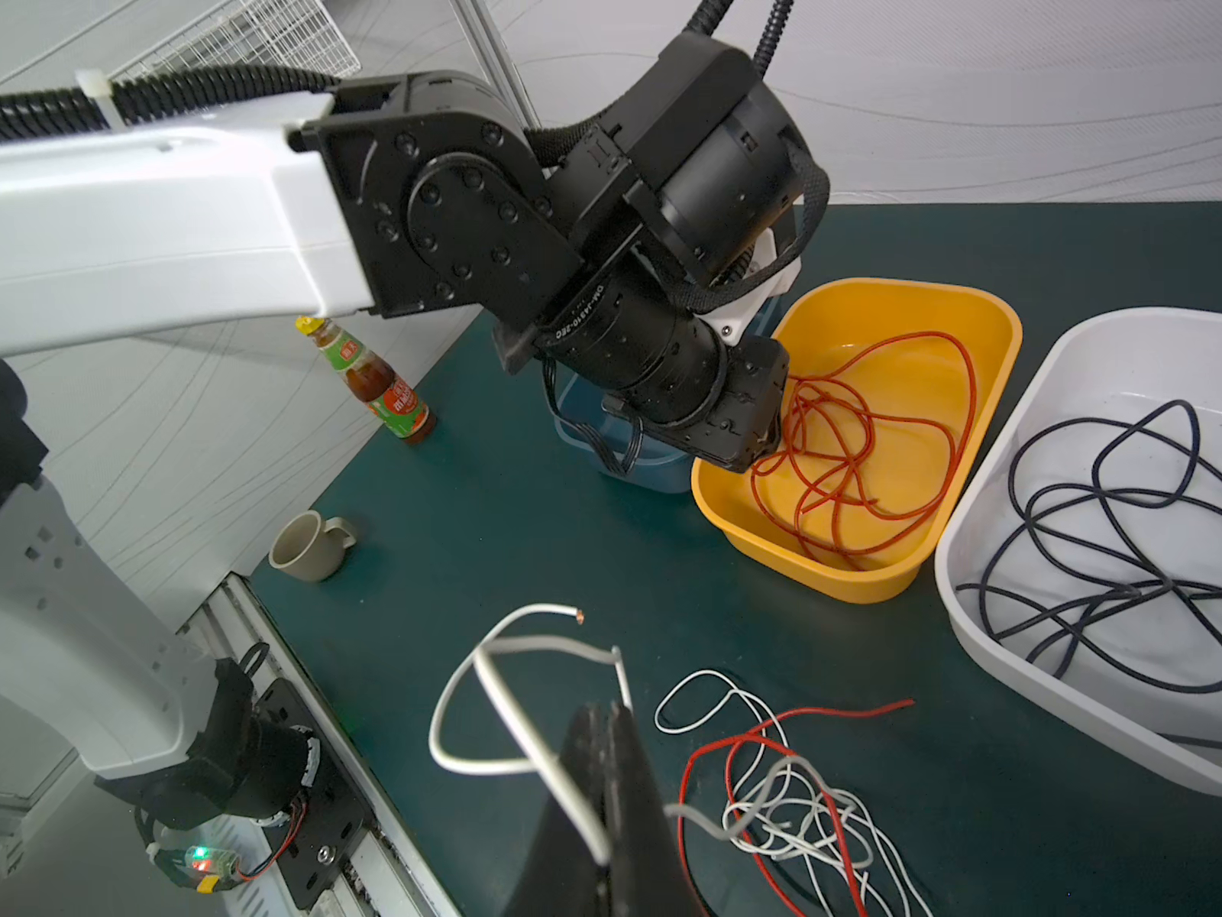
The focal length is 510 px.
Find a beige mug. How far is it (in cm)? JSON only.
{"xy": [309, 549], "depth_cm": 55.1}
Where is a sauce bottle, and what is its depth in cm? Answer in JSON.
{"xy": [370, 377], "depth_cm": 59.7}
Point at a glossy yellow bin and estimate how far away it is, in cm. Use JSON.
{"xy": [910, 380], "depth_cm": 44.0}
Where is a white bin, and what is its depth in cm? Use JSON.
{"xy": [1139, 358], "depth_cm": 34.0}
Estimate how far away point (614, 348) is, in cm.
22.9
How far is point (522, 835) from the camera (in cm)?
35.3
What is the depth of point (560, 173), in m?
0.191
